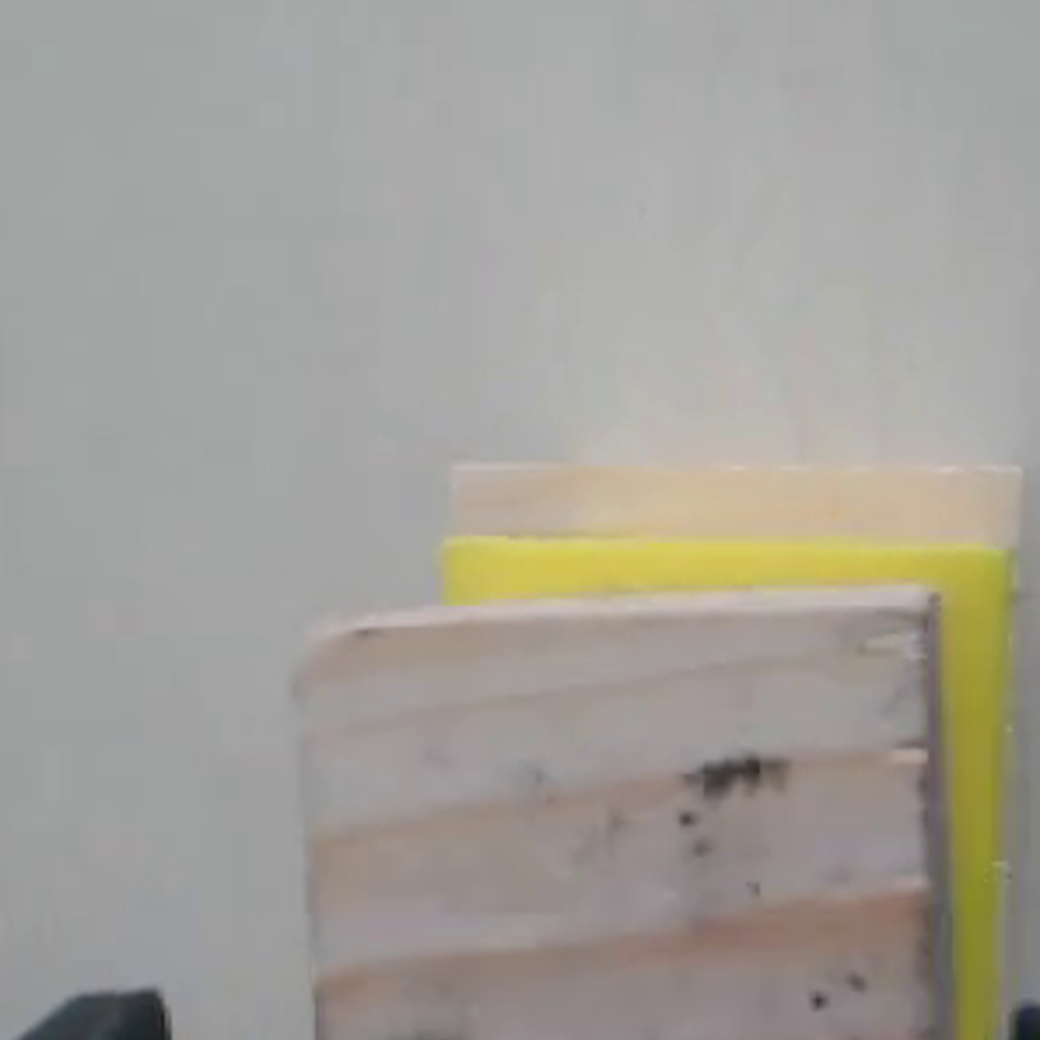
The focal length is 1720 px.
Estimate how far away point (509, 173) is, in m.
0.323
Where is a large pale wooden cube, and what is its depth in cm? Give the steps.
Pixel: (628, 835)
Edge pixels: (313, 924), (939, 905)
Size in pixels = √((939 - 313)² + (924 - 905)²) = 626 px
True size ≈ 5.1 cm
Depth = focal length · true size / size in pixels = 1720 · 5.1 / 626 = 14.0 cm
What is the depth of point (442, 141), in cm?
32.5
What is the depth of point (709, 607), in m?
0.132
